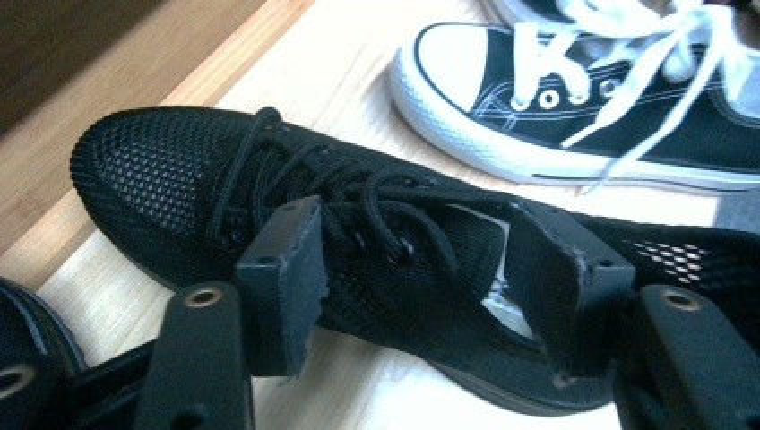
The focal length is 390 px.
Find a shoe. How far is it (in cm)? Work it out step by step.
Pixel: (565, 110)
Edges: (574, 34), (574, 183)
Size in pixels = 183 - 34 = 149 px
Physical size ≈ 8.4 cm
Distance from the camera = focal length * physical size / size in pixels = 390 * 8.4 / 149 = 22.0 cm
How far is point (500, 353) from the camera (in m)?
0.132
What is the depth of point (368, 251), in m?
0.118
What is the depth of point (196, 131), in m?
0.171
